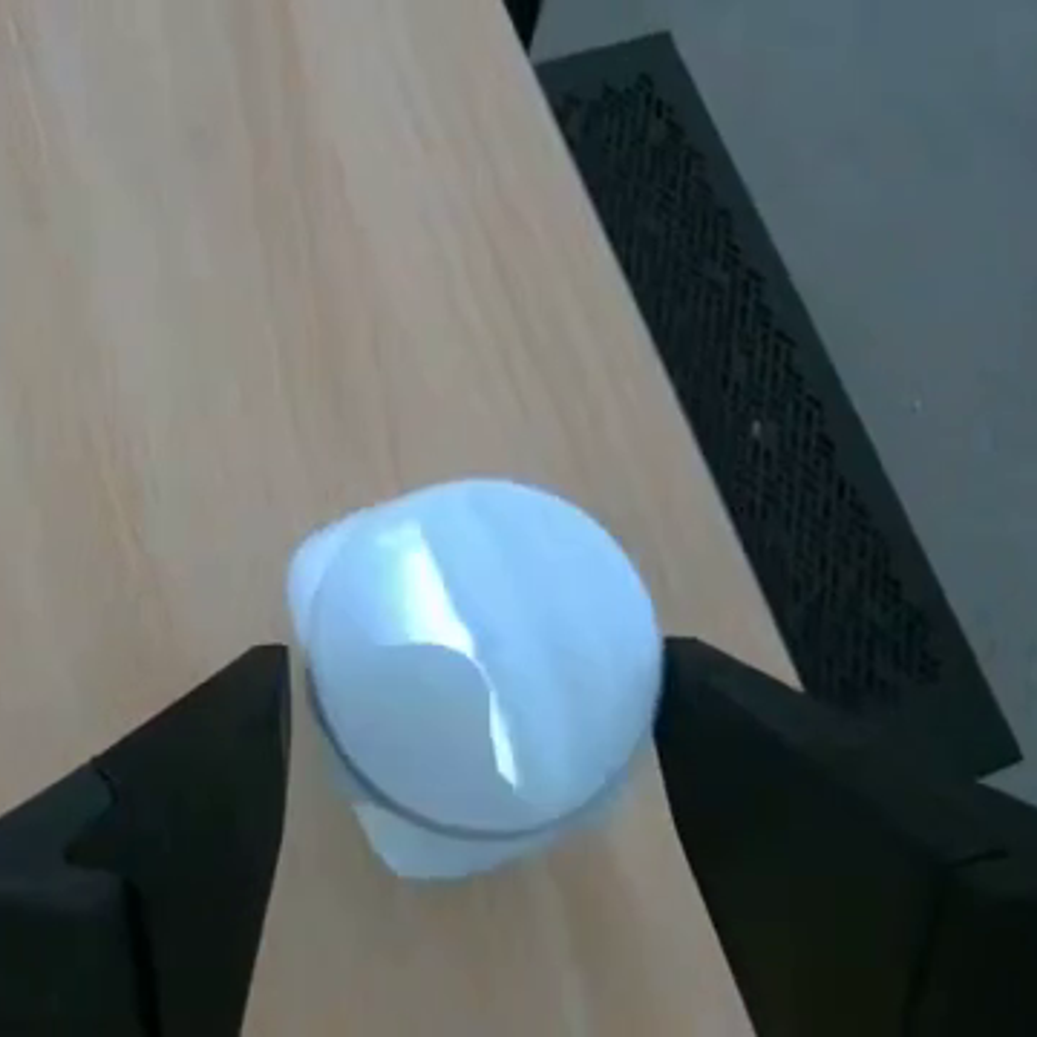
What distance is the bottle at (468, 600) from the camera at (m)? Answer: 0.099 meters.
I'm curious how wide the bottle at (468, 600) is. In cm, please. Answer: 3.8 centimeters.
